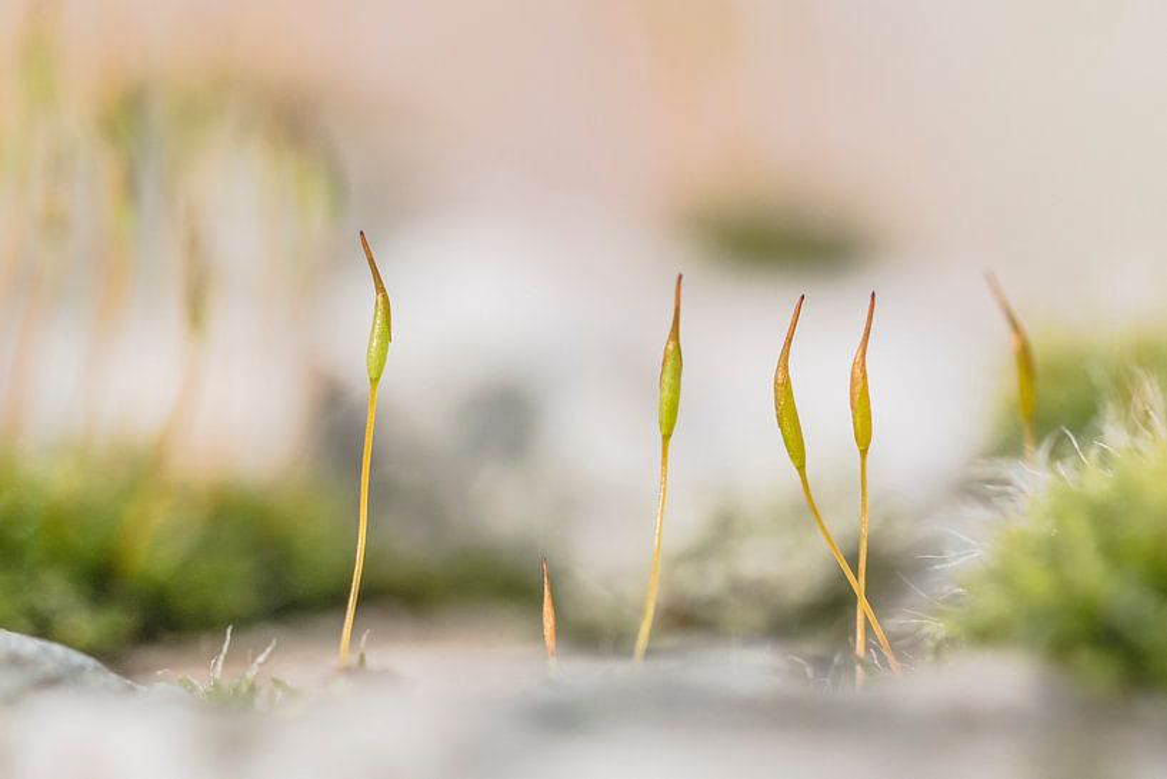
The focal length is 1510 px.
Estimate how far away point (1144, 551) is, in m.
0.036
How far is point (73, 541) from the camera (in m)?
0.060
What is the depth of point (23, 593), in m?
0.055
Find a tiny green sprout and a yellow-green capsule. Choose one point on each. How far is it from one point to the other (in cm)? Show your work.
Tiny green sprout: pixel (373, 380), depth ≈ 4.0 cm
Yellow-green capsule: pixel (789, 398), depth ≈ 4.0 cm
Gap in the image plane ≈ 1.1 cm
Depth gap = 4.0 − 4.0 = 0.0 cm
Distance = √(gap in the image plane² + depth gap²) = √(1.1² + 0.0²) = 1.1 cm
